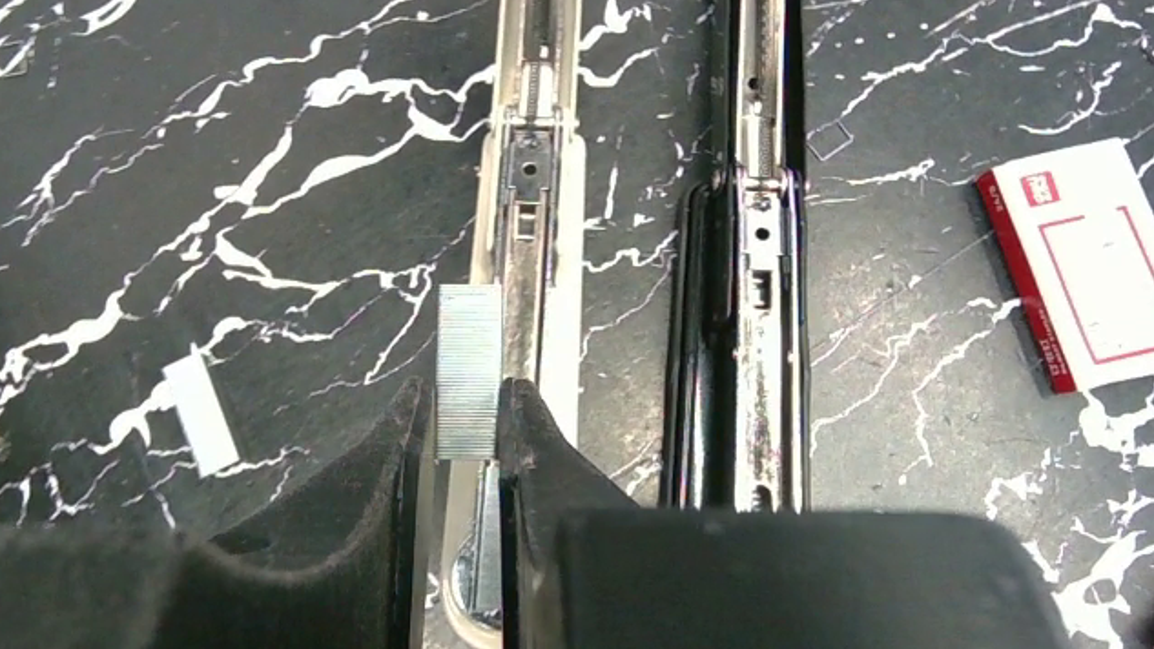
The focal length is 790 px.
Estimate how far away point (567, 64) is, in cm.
23.4
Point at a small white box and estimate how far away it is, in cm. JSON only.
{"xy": [1085, 250], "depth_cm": 22.5}
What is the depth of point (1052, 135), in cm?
24.4
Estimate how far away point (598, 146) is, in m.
0.25
